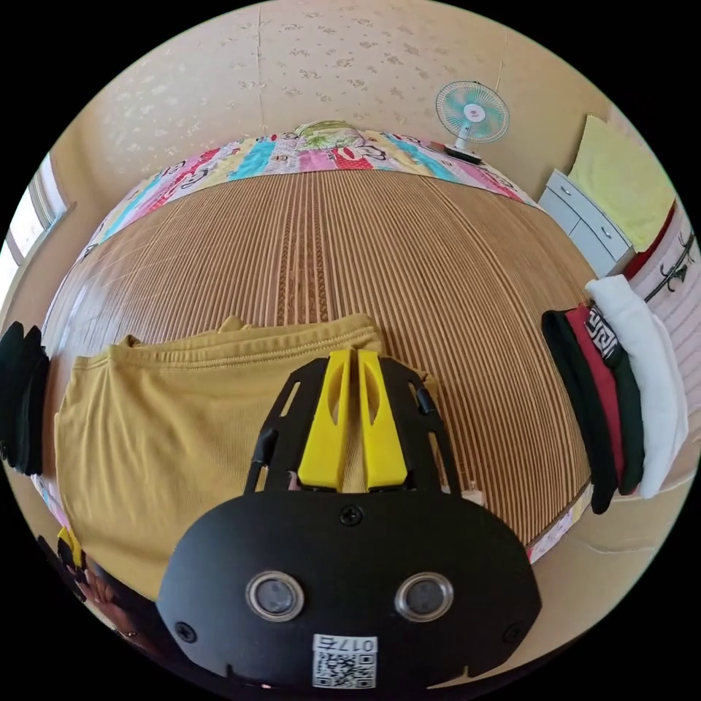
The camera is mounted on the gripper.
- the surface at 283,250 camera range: 0.316 m
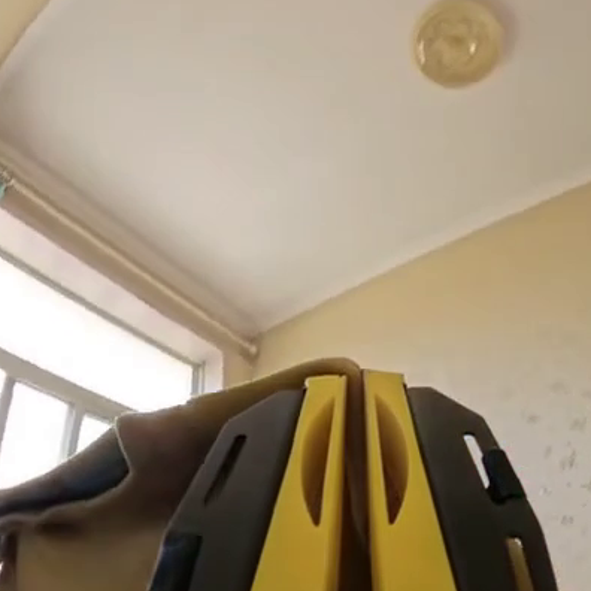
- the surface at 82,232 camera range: 2.592 m
